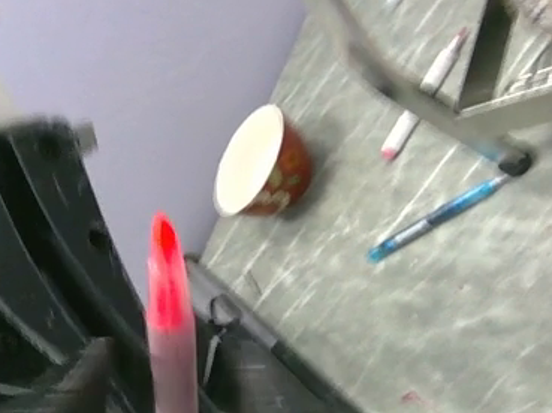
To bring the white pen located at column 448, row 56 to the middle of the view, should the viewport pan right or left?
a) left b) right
b) right
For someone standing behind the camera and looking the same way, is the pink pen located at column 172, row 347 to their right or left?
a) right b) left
b) left
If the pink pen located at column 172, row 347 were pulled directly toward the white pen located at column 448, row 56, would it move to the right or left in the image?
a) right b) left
a) right
